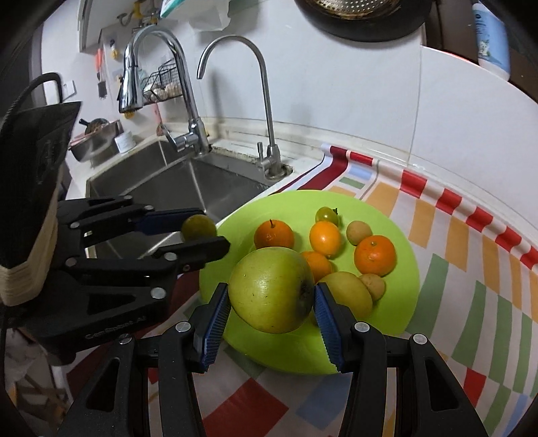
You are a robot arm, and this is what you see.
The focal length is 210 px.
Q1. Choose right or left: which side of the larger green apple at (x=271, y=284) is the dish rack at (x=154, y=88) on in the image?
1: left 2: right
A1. 1

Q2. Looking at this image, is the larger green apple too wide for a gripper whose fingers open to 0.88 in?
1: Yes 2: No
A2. 1

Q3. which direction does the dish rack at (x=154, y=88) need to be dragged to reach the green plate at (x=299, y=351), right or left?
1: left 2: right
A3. 2

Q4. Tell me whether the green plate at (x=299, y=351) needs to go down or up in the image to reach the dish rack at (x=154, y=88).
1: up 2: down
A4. 1

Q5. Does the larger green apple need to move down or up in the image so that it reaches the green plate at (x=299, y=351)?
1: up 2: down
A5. 2

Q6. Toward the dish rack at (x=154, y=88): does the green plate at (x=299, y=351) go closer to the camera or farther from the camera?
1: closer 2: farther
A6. 2

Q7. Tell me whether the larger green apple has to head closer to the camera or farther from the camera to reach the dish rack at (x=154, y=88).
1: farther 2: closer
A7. 1

